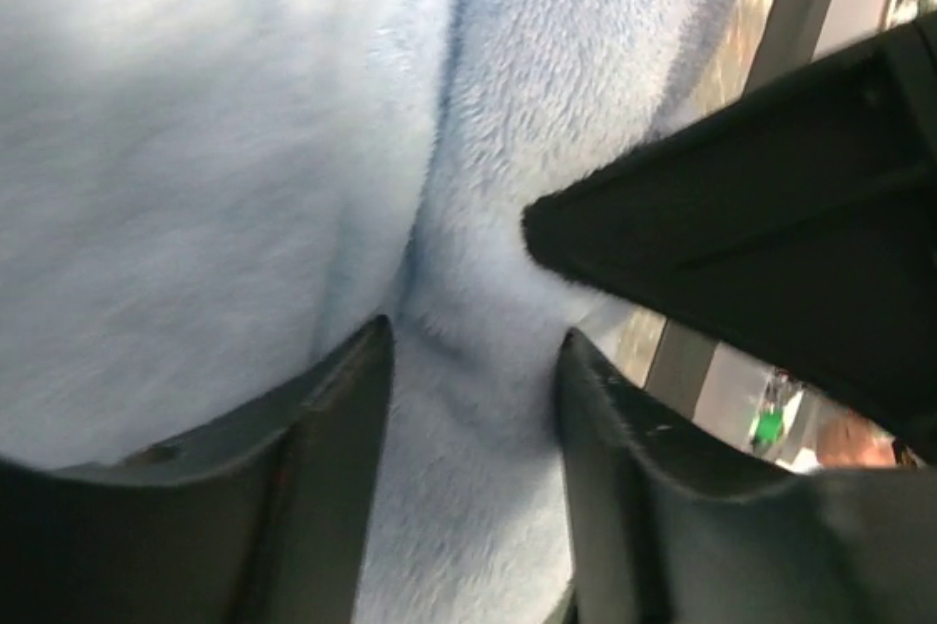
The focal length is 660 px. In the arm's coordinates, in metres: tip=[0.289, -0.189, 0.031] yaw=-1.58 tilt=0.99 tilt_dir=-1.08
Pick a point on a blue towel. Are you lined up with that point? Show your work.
Blue towel: at (594, 2)
Where the gripper would land, going straight down: (471, 339)
Gap right in the picture ≈ 0.022 m
Gap up in the picture ≈ 0.071 m
Picture right, in the arm's axes = (cos(yaw), sin(yaw)) = (cos(-1.58), sin(-1.58)) = (-0.009, -1.000)
Picture up, in the arm's axes = (-sin(yaw), cos(yaw)) = (1.000, -0.009)
Move = gap right × picture right + gap up × picture up = 0.022 × (-0.009, -1.000) + 0.071 × (1.000, -0.009) = (0.071, -0.023) m
Target = tip + move = (0.289, -0.189) + (0.071, -0.023) = (0.360, -0.212) m
Distance to move = √(0.071² + (-0.023)²) = 0.075 m
Lined up (within 0.02 m)? 0.075 ≥ 0.02, so no
